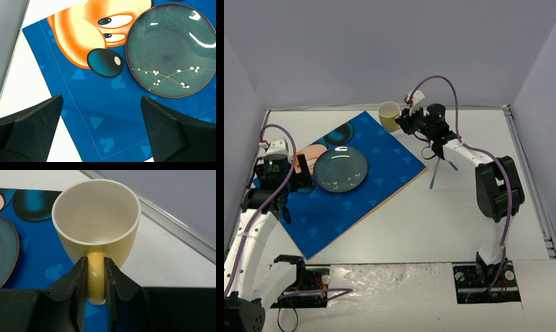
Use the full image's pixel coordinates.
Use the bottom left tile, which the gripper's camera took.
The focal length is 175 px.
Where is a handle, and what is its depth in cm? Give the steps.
Location: (96, 283)
Opposite edges: (96, 252), (96, 304)
Apparent size = 304 - 252 = 52 px
Real size ≈ 3.8 cm
Depth = focal length * real size / apparent size = 175 * 3.8 / 52 = 12.8 cm
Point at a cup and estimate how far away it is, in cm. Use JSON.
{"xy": [96, 215], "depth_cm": 19.6}
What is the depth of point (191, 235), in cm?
38.8
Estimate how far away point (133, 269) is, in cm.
33.9
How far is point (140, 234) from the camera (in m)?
0.382
